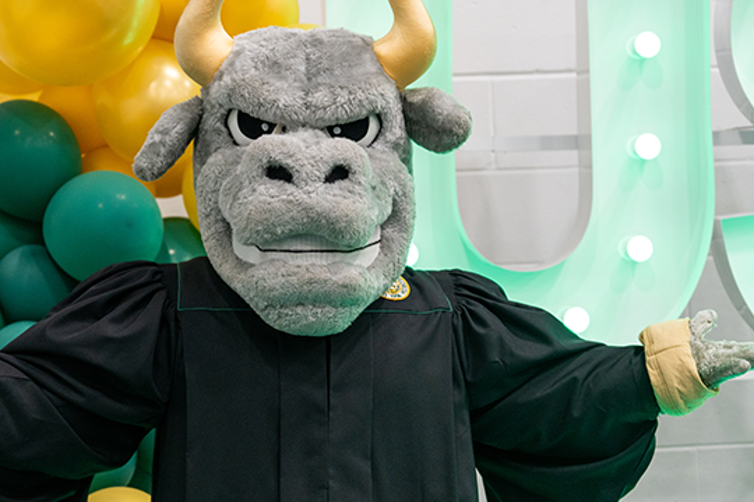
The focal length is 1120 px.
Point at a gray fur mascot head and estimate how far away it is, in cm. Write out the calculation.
Pixel: (305, 152)
Opposite edges: (305, 32), (305, 333)
Size in pixels = 333 − 32 = 301 px
True size ≈ 45.9 cm
Distance from the camera = focal length × true size / size in pixels = 1120 × 45.9 / 301 = 170.8 cm
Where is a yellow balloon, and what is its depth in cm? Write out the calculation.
Pixel: (140, 96)
Opposite edges: (106, 142), (175, 52)
Size in pixels = √((175 − 106)² + (142 − 52)²) = 113 px
True size ≈ 21.8 cm
Distance from the camera = focal length × true size / size in pixels = 1120 × 21.8 / 113 = 216.1 cm
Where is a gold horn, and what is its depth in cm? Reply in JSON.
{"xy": [405, 29], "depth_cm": 172.7}
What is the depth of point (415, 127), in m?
1.805
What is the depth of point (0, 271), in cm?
210.6
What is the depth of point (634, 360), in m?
1.734
